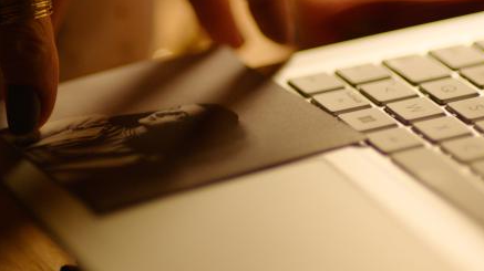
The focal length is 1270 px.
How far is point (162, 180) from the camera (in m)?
0.335
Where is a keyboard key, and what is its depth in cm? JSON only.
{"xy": [418, 69], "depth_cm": 38.6}
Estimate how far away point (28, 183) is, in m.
0.341
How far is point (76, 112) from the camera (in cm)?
37.6
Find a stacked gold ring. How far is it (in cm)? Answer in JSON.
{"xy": [21, 6], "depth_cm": 35.8}
